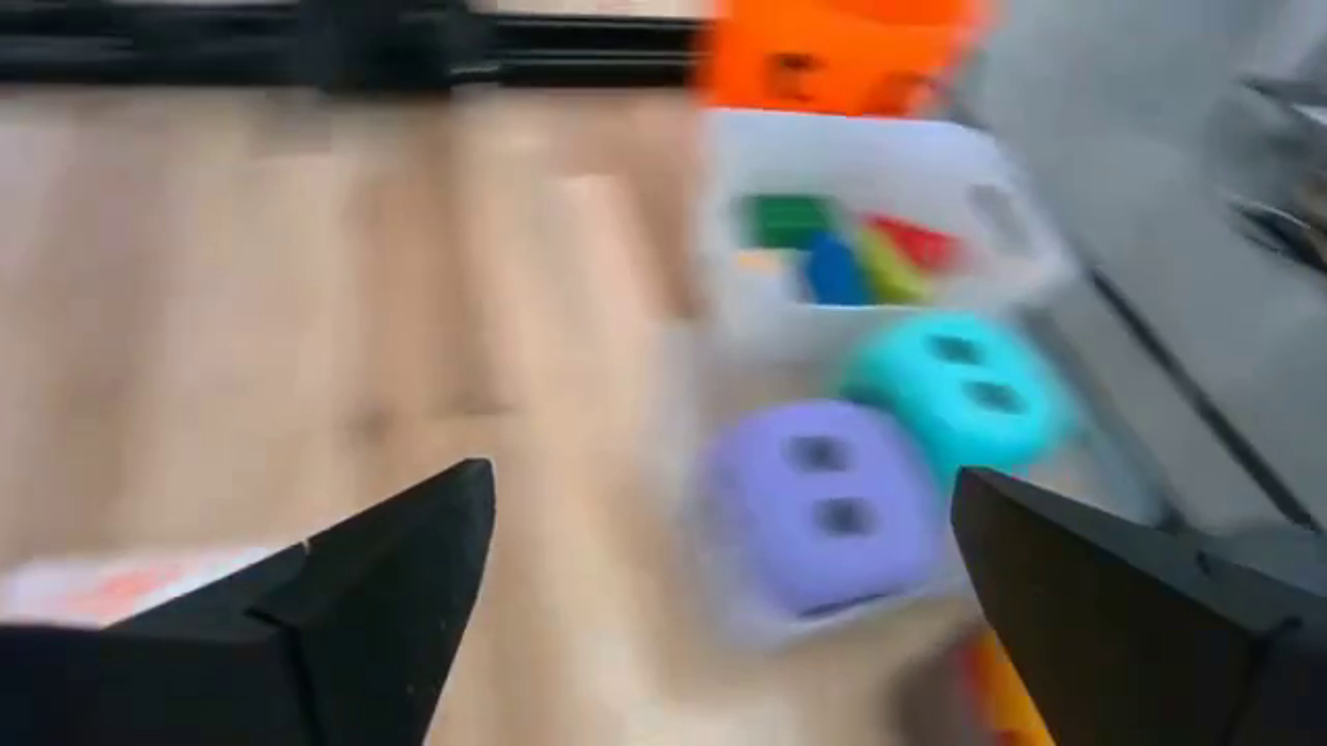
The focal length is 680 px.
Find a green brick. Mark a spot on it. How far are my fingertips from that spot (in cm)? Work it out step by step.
Where the fingertips would meet: pixel (730, 490), depth: about 10.9 cm
Green brick: pixel (784, 216), depth: about 44.2 cm
Forward = object depth - fingertip depth = 44.2 - 10.9 = 33.3 cm
Right of the fingertips: about 6.8 cm
Down from the fingertips: about -12.2 cm
Distance = sqrt(forward^2 + right^2 + down^2) = sqrt(33.3^2 + 6.8^2 + (-12.2)^2) = 36.1 cm
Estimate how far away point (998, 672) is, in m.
0.248
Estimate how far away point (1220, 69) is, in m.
2.933
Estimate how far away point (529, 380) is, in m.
0.364
